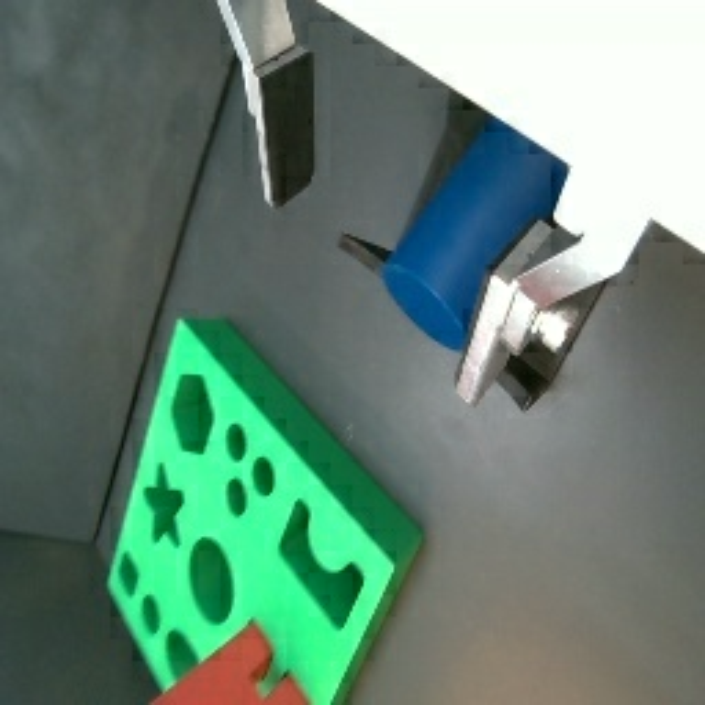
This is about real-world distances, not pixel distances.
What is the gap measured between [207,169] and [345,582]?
0.30 metres

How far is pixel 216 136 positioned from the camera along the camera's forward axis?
1.314ft

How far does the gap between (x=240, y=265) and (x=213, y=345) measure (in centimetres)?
6.7

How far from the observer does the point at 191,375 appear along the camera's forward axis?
1.205 ft

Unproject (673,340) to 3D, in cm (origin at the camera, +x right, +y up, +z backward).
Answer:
(17.4, 0.6, -22.6)

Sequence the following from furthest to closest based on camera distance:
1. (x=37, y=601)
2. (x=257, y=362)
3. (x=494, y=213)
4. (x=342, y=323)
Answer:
1. (x=37, y=601)
2. (x=257, y=362)
3. (x=342, y=323)
4. (x=494, y=213)

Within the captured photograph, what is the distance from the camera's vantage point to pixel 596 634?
9.77 inches

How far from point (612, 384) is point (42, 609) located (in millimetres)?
560

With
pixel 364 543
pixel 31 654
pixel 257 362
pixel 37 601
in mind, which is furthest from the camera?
pixel 37 601

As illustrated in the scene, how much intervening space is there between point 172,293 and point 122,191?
0.08 metres

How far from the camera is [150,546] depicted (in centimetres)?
38.8

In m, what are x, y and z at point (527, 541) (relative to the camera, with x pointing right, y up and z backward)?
(0.114, -0.087, -0.267)

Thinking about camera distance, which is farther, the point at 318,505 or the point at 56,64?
the point at 56,64

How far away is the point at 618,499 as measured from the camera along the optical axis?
24.1 cm

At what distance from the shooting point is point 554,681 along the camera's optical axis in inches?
10.24

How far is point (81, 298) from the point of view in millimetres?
422

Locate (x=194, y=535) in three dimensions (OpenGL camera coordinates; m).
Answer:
(-0.124, -0.112, -0.356)

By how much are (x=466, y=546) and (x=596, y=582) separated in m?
0.08

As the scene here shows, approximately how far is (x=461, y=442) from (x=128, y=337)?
1.137 ft

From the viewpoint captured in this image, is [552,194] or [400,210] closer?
[552,194]

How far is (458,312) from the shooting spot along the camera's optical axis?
19.9cm

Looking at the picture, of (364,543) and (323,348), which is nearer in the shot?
(364,543)

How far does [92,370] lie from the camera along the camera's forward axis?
450 millimetres
